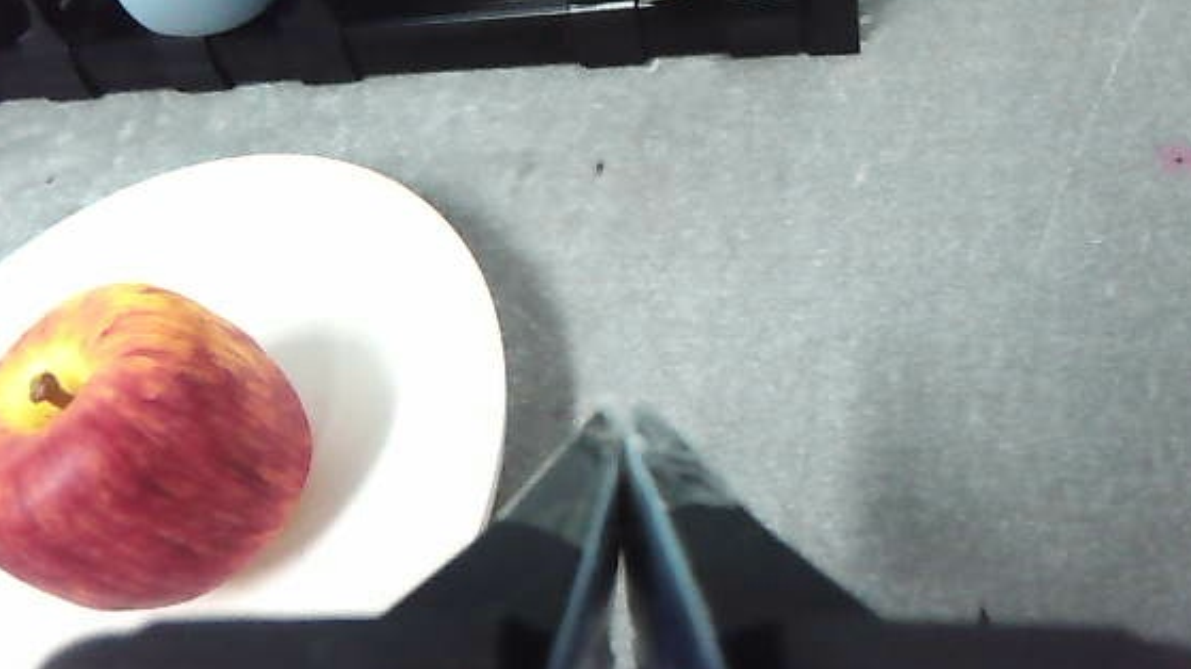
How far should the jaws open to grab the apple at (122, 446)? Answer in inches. 2.9 inches
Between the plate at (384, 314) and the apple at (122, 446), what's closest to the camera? The apple
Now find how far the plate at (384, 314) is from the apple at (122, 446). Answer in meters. 0.092 meters
